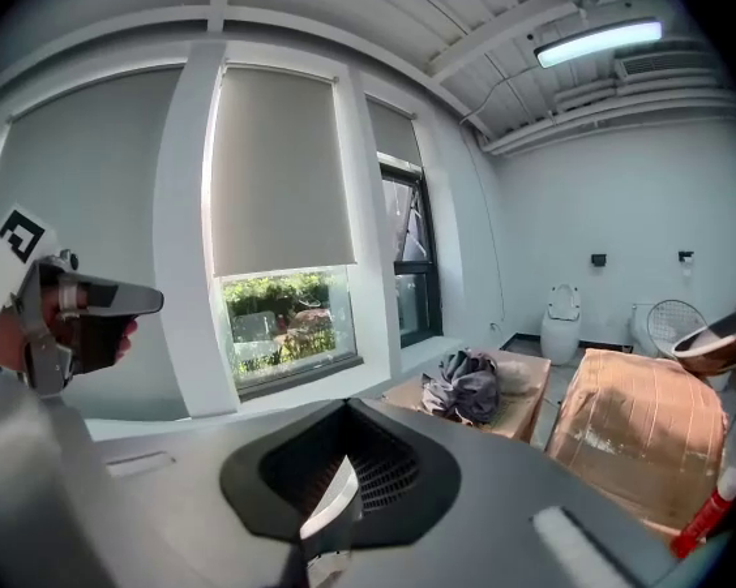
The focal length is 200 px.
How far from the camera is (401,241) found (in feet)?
5.78

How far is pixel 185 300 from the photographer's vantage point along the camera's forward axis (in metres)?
0.56

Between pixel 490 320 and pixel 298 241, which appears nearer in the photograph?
pixel 298 241

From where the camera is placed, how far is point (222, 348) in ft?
2.24

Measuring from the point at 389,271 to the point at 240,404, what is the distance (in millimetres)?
1067

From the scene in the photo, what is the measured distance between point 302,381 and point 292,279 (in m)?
0.64

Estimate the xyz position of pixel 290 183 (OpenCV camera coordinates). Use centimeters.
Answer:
(-41.2, -61.3, 95.6)

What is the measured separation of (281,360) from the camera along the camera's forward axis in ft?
3.70

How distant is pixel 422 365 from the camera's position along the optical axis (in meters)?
1.26

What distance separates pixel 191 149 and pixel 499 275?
8.920 ft

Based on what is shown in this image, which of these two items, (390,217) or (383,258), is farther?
(390,217)

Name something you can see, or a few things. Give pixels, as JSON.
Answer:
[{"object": "white ceramic toilet", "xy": [564, 320]}]

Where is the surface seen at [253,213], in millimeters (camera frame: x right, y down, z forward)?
(-557, -410, 852)

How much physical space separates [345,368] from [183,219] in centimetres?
120.0

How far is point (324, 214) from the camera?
3.532 ft

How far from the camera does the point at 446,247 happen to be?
1.64 meters

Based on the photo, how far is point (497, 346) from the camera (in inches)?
82.75

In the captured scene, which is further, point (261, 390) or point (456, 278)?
point (456, 278)
